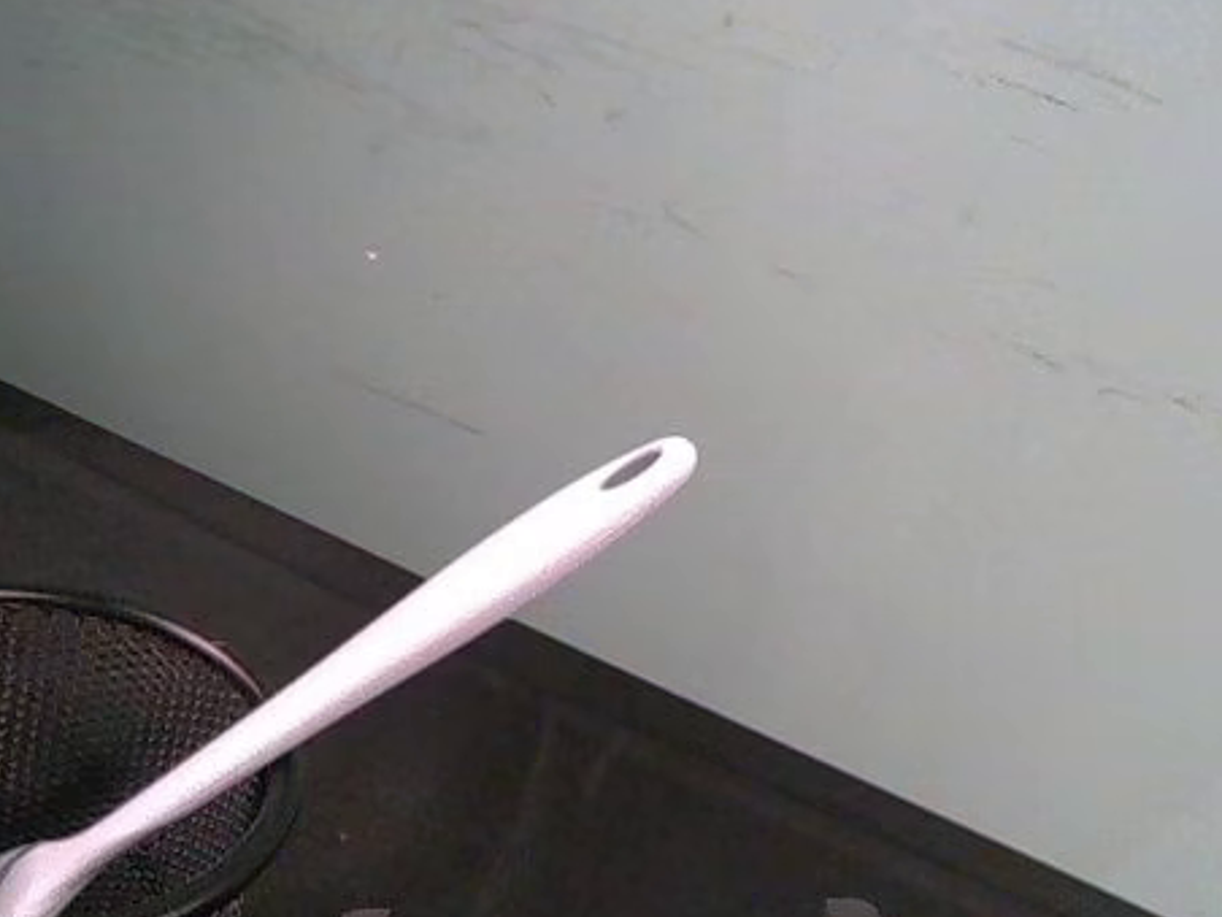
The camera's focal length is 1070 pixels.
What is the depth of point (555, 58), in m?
0.653
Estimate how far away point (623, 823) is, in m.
0.355
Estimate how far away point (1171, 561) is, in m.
0.647
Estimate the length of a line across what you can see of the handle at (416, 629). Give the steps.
Actual size: about 13.0 cm
Edge pixels: (85, 851), (690, 447)
Size in pixels = sqrt((690 - 85)^2 + (851 - 447)^2) = 727 px
